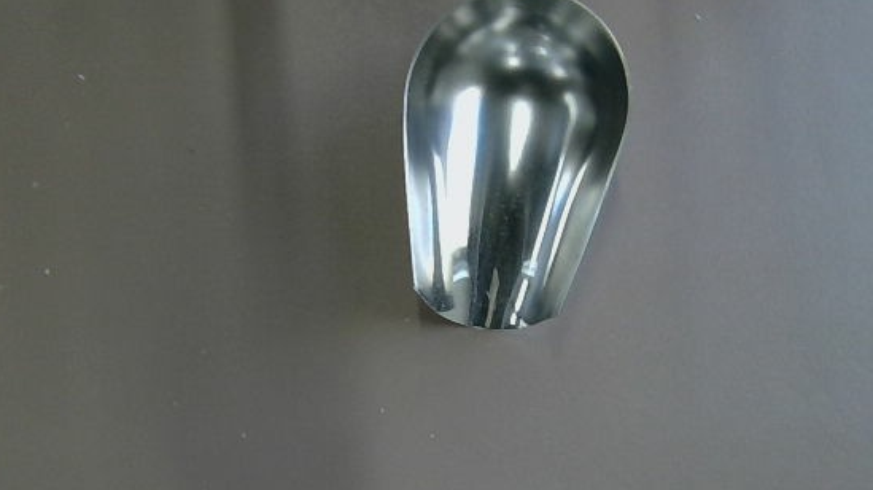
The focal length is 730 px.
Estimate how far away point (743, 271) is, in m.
0.35
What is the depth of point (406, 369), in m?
0.35
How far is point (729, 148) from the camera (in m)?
0.35
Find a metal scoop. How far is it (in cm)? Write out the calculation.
Location: (512, 172)
Endpoints: (404, 131), (624, 131)
Apparent size = 624 - 404 = 220 px
Physical size ~ 9.5 cm
Distance = focal length * physical size / apparent size = 730 * 9.5 / 220 = 31.5 cm
